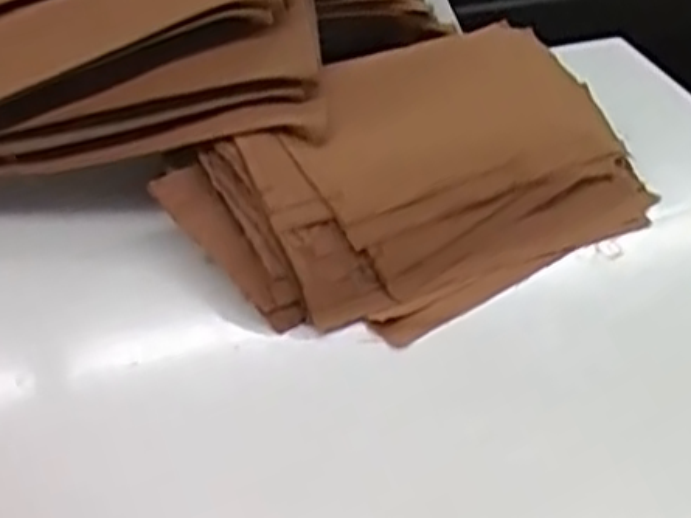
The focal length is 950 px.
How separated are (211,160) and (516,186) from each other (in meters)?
0.163

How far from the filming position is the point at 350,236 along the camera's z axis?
0.466 meters

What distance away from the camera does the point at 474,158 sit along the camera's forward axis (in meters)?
0.504

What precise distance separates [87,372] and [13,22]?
19.6 centimetres

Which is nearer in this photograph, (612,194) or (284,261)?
(284,261)

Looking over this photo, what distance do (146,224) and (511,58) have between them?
0.229m

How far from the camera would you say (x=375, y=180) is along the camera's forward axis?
48.6cm

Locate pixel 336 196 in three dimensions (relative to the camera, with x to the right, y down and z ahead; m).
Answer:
(-0.005, -0.032, 0.477)

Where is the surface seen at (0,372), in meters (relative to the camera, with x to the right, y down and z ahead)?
(-0.183, 0.061, 0.494)

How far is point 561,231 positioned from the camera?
513mm

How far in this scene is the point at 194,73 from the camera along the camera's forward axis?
1.643 ft

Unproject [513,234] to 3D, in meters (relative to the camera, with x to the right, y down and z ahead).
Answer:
(0.089, -0.013, 0.506)

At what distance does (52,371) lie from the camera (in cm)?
50.5

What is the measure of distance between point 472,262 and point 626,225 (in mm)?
98

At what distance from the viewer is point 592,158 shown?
21.02 inches

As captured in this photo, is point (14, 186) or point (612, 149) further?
point (612, 149)

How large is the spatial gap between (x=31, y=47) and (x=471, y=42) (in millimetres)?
251

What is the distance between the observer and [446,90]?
524 mm

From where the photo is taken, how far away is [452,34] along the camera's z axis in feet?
1.847

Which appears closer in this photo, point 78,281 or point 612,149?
point 78,281
